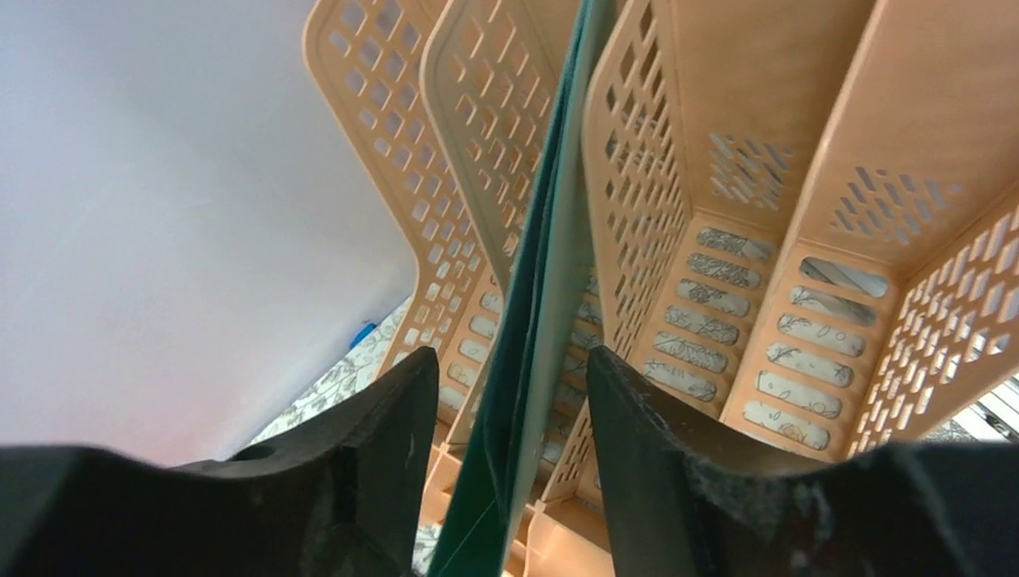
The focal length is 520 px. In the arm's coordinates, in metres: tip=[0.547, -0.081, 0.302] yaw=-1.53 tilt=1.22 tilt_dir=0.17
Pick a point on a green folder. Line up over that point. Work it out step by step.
Green folder: at (522, 341)
Where the gripper would land: (511, 358)
Offset right in the picture ~ 0.006 m
Offset up in the picture ~ 0.003 m
Picture right, in the arm's axes = (cos(yaw), sin(yaw)) = (cos(-1.53), sin(-1.53)) = (0.041, -0.999)
Picture up, in the arm's axes = (-sin(yaw), cos(yaw)) = (0.999, 0.041)
Move = offset right * picture right + offset up * picture up = 0.006 * (0.041, -0.999) + 0.003 * (0.999, 0.041) = (0.003, -0.006) m
Goal = tip + move = (0.547, -0.081) + (0.003, -0.006) = (0.550, -0.087) m
Distance to move = sqrt(0.003**2 + (-0.006)**2) = 0.007 m
Lined up before moving (within 0.02 m)? 0.007 < 0.02, so yes
